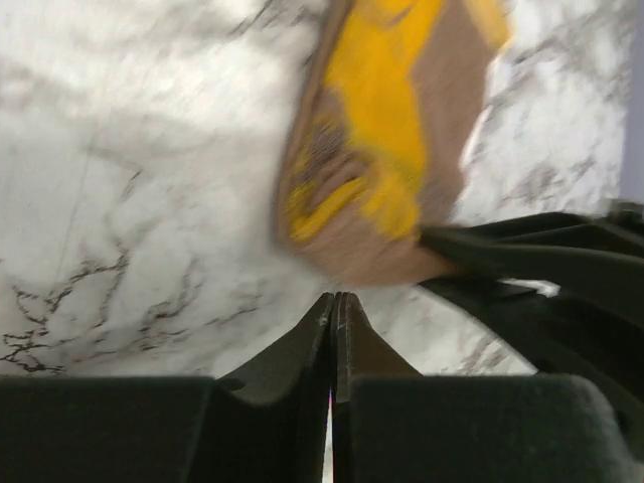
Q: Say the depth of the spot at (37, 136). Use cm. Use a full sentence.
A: The spot at (37, 136) lies at roughly 12.4 cm from the camera.
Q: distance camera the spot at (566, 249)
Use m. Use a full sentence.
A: The range from the camera to the spot at (566, 249) is 0.155 m.
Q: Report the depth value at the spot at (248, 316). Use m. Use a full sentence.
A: In camera coordinates, the spot at (248, 316) has a depth of 0.178 m.
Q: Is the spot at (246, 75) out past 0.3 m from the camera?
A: no
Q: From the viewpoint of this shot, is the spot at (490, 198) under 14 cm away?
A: no
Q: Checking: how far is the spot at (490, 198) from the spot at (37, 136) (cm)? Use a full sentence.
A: The actual distance between the spot at (490, 198) and the spot at (37, 136) is close to 28.2 cm.
